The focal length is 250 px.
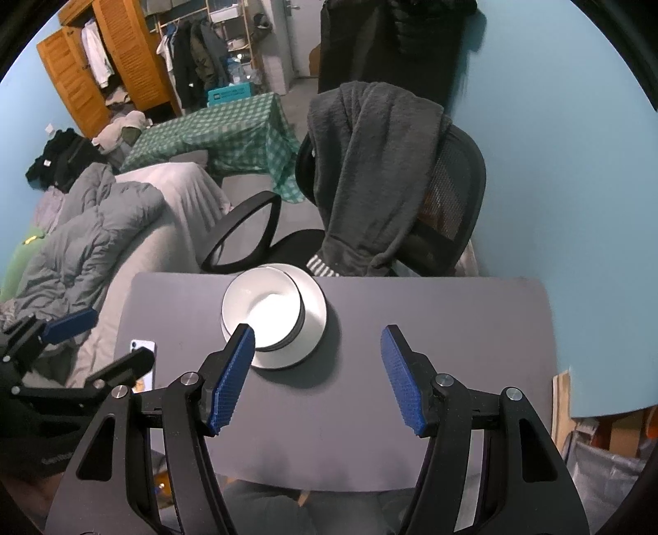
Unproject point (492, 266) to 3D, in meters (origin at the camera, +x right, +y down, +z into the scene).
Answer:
(0.516, -0.004, 0.625)

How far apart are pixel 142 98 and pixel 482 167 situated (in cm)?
260.8

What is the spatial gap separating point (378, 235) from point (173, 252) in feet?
2.975

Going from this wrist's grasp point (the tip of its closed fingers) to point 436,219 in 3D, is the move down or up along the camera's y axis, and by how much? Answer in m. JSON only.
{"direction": "up", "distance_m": 0.135}

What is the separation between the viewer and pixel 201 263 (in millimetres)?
581

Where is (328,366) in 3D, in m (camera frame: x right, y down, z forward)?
(0.016, 0.161, 0.392)

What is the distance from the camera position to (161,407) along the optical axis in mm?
63

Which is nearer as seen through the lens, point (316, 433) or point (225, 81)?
point (316, 433)

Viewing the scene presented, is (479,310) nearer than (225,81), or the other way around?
(479,310)

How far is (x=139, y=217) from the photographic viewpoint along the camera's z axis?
2.681ft

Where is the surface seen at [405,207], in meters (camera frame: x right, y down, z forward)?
(0.187, -0.129, 0.509)

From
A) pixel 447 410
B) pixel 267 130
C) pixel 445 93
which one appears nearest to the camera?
pixel 447 410

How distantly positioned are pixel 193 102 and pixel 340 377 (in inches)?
91.62

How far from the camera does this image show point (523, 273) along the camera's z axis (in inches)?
17.50

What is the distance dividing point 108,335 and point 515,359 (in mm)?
1238

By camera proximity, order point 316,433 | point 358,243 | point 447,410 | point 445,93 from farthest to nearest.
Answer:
point 445,93 → point 358,243 → point 316,433 → point 447,410

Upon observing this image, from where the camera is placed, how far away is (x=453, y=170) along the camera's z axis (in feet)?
1.287

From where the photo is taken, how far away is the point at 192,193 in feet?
3.712

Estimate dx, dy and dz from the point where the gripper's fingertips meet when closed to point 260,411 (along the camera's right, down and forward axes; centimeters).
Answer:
(-9.6, 20.2, 23.7)

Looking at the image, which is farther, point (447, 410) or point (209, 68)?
point (209, 68)

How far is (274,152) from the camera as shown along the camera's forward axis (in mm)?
1465

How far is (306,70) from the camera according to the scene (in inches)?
96.14

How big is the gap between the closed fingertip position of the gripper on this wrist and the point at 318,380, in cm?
29.3

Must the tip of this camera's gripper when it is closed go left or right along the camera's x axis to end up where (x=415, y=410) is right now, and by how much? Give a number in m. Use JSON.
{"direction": "right", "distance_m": 0.033}

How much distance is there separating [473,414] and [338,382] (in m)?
0.341

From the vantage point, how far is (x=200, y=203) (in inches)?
47.76

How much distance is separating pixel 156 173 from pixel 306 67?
2.475m
